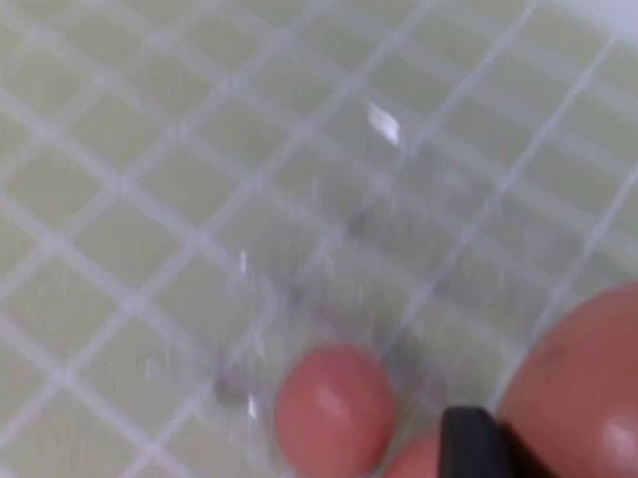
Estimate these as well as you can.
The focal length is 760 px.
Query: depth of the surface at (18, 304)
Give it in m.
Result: 0.323 m
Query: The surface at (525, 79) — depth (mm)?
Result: 413 mm
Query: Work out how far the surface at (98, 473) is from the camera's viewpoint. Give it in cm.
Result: 28.8 cm
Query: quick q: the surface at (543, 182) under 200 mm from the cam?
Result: No
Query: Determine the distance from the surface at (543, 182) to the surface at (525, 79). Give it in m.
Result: 0.067 m
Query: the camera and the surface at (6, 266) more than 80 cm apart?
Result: No
